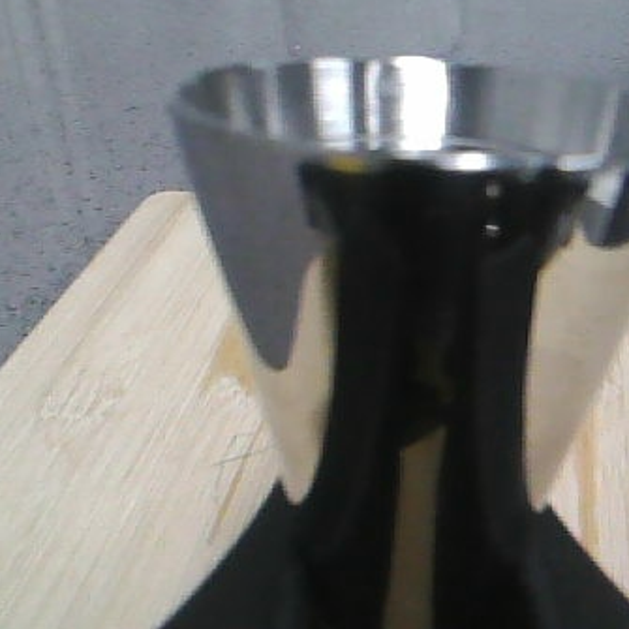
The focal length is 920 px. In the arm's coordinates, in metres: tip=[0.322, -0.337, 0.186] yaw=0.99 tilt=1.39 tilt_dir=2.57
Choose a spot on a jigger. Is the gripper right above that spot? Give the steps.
Jigger: at (425, 263)
Where the gripper would land: (403, 525)
Error right in the picture ≈ 0.004 m
Error up in the picture ≈ -0.032 m (as if seen from straight overhead; perspective puts the point's pixel above the landing spot)
Picture right, in the arm's axes = (cos(yaw), sin(yaw)) = (cos(0.99), sin(0.99)) = (0.549, 0.836)
Picture up, in the arm's axes = (-sin(yaw), cos(yaw)) = (-0.836, 0.549)
Move = error right × picture right + error up × picture up = 0.004 × (0.549, 0.836) + (-0.032) × (-0.836, 0.549) = (0.029, -0.014) m
New position = tip + move = (0.322, -0.337) + (0.029, -0.014) = (0.351, -0.351) m
Length of the move = √(0.029² + (-0.014)²) = 0.032 m
Lined up (within 0.02 m)? 0.032 ≥ 0.02, so no
